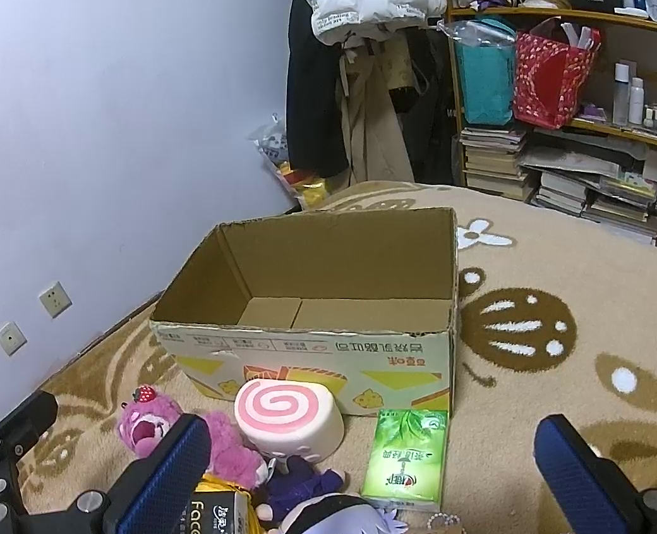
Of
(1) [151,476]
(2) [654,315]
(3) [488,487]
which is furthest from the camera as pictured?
(2) [654,315]

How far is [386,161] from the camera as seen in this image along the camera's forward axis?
124.9 centimetres

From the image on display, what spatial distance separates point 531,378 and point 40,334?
4.348ft

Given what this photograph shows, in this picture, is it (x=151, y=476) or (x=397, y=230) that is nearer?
(x=151, y=476)

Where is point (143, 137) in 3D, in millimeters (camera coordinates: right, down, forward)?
(-586, -412, 1078)

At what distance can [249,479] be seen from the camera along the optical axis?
0.241 m

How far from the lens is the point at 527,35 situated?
2.551ft

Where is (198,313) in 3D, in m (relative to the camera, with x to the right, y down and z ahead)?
(-0.130, 0.043, 0.369)

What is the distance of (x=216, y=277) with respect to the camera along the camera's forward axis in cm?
40.0

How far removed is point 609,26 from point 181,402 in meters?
1.341

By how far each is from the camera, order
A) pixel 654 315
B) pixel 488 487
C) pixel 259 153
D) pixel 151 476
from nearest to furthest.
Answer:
pixel 151 476, pixel 488 487, pixel 654 315, pixel 259 153

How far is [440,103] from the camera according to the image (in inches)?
47.82

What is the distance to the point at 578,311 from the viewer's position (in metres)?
0.335

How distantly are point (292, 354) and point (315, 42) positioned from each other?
1.072m

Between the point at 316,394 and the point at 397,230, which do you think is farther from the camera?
the point at 397,230

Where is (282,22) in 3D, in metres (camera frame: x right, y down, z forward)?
(-0.192, -0.892, 1.213)

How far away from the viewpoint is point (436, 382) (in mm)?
254

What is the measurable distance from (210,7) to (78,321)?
110.3cm

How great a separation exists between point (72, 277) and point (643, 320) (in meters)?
1.361

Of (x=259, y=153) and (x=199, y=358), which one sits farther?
(x=259, y=153)

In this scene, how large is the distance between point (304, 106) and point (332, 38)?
28.5cm

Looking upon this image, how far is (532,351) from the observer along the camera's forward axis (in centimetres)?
31.3

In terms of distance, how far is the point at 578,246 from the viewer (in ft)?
1.389
